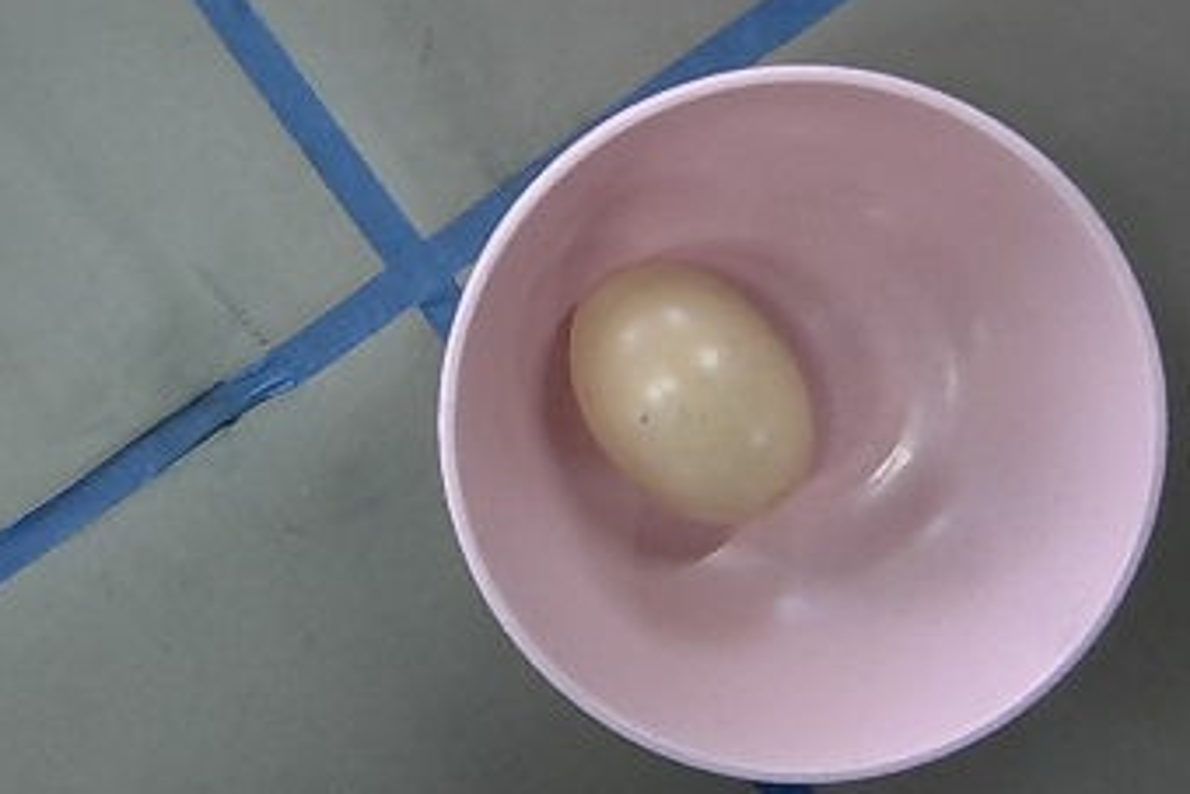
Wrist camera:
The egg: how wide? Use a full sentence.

Measured across, the egg comes to 57 mm.

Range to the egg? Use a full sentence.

Along the camera's viewing axis, the egg is 328 mm out.

